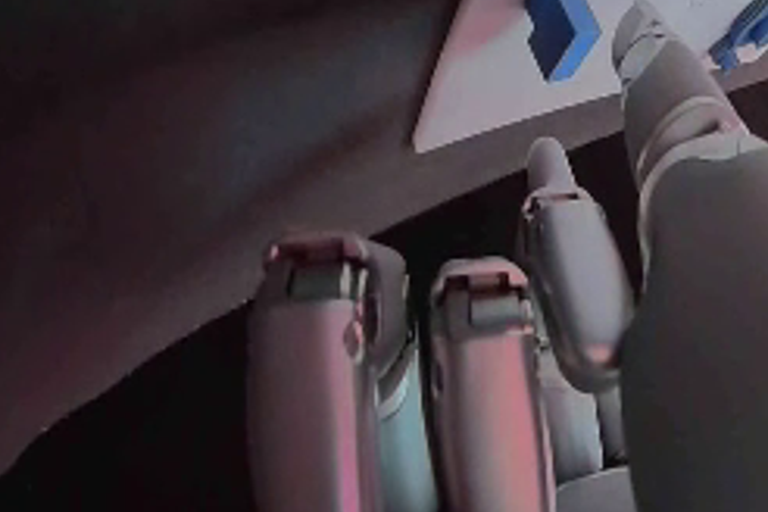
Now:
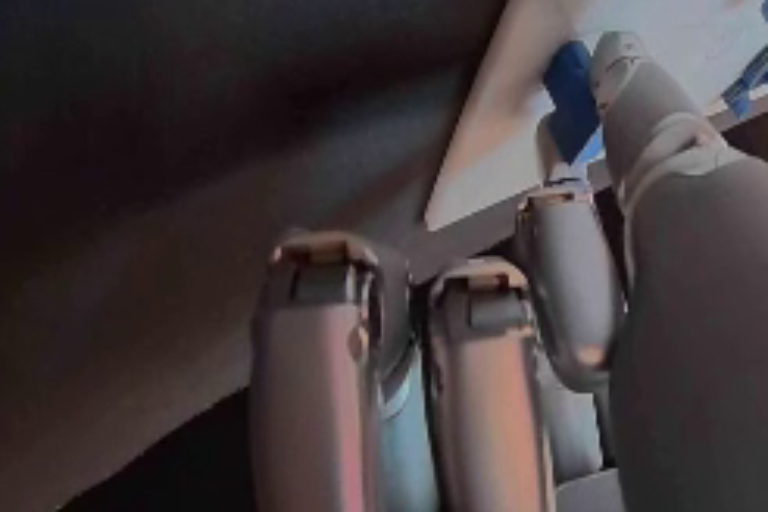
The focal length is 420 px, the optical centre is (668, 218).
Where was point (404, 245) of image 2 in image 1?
[391, 173]
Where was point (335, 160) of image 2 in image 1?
[328, 65]
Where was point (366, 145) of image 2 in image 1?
[358, 53]
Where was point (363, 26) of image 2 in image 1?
out of view
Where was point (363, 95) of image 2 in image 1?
out of view
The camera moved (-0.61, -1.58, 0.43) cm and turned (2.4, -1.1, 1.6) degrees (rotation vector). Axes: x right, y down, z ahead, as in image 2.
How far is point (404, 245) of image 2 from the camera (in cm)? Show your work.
Same point in image 1: (391, 173)
Lens distortion: too large to triangulate
Depth by eye ≈ 16.7 cm
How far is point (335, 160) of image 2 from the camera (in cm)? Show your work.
Same point in image 1: (328, 65)
Lens distortion: too large to triangulate
Depth by eye ≈ 9.2 cm
